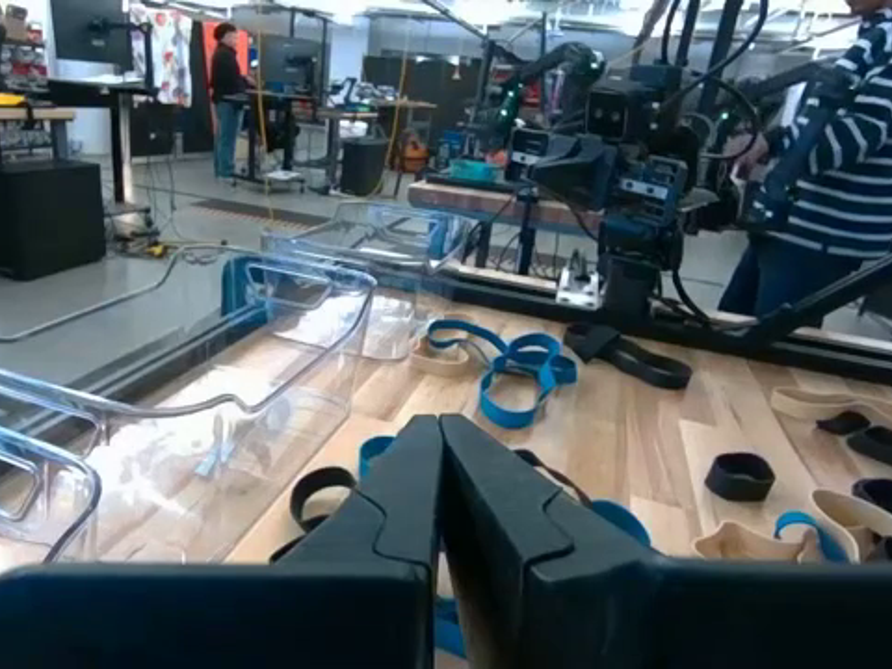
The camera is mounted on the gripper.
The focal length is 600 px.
**What distance lies between the basket at pixel column 164, row 381 and the tips of the gripper?**
~42.1cm

